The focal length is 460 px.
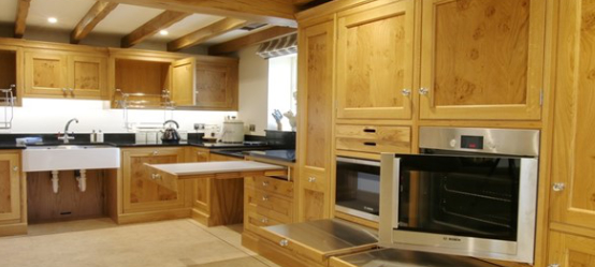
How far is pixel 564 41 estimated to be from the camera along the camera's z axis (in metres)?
1.77

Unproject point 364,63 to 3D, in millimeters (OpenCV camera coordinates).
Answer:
(404, -418, 2721)

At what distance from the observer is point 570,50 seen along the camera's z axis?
175 centimetres

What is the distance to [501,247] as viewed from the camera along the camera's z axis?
6.28 feet

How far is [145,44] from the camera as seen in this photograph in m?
5.75

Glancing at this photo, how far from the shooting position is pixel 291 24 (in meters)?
3.51

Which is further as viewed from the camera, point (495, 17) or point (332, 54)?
point (332, 54)

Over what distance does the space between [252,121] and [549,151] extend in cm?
396

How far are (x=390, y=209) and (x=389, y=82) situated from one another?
0.76 m

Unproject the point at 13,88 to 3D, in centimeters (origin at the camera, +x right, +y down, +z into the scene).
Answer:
(-300, -48, 495)

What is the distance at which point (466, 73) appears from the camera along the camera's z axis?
2.14m

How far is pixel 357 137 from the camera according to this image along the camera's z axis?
2769 millimetres

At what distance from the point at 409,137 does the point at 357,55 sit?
66 cm

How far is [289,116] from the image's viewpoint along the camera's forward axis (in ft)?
15.8

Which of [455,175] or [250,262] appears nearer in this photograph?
[455,175]

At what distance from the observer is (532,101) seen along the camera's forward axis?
1871 millimetres

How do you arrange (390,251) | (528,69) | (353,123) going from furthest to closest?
1. (353,123)
2. (390,251)
3. (528,69)

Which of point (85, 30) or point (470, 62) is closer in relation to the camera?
point (470, 62)

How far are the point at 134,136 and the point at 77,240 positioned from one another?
1617mm

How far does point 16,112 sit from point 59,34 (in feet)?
3.15

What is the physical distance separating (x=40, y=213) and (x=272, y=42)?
3106 millimetres

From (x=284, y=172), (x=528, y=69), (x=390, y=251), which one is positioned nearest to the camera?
(x=528, y=69)

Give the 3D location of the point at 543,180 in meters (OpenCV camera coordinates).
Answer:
(1.01, 0.19, 1.85)
